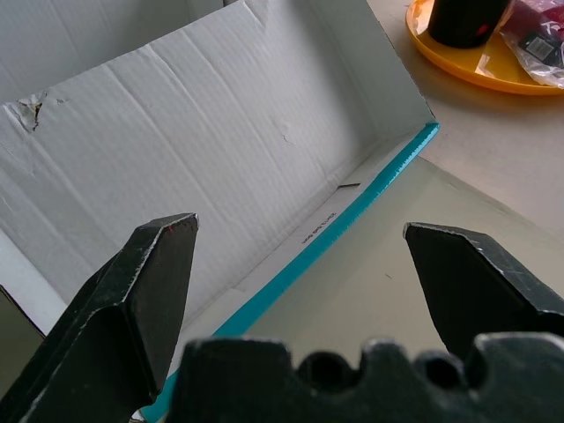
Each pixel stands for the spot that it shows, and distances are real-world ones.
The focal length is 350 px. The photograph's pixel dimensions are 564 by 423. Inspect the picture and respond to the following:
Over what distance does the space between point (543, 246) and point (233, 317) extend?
19.7 cm

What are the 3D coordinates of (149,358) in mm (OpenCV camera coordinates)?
(-23, 27, 63)

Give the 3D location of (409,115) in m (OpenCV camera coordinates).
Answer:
(0.094, -0.068, 0.249)

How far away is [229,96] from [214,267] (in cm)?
9.9

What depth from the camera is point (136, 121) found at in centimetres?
17.6

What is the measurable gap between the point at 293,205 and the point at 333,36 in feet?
0.424

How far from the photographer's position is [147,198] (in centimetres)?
17.3

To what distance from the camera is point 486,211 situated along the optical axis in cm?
23.3

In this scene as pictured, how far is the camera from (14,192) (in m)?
0.146

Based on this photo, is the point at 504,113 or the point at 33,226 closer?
the point at 33,226

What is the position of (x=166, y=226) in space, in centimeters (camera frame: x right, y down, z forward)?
(-2.5, 0.4, 7.8)

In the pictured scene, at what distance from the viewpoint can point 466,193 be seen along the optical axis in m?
0.243

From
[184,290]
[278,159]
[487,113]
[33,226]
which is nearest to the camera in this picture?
[184,290]

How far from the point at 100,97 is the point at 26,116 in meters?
0.032

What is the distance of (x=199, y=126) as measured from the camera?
0.192 m

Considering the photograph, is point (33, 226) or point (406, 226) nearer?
point (406, 226)

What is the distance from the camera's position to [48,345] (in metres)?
0.053

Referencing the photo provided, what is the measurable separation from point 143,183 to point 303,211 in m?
0.095

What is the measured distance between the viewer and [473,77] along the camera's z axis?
1.007ft

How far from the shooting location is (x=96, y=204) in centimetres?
16.1

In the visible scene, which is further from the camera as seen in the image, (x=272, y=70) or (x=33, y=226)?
(x=272, y=70)

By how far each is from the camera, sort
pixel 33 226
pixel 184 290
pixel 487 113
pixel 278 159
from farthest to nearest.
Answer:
pixel 487 113, pixel 278 159, pixel 33 226, pixel 184 290
